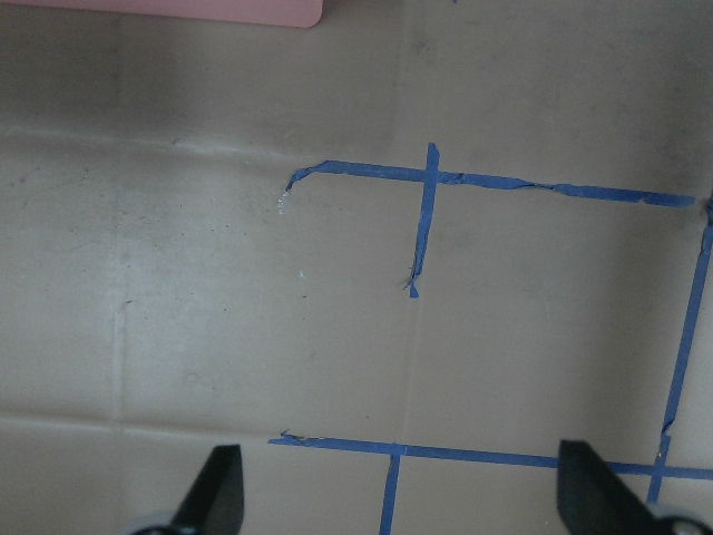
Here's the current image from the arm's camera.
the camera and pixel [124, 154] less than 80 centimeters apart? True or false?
True.

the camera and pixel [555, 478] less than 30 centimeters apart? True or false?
False.

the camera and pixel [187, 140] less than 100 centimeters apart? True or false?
True.

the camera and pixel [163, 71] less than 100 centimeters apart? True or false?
True.

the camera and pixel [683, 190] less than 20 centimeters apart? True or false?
False.

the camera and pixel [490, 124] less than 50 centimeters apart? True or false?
True.

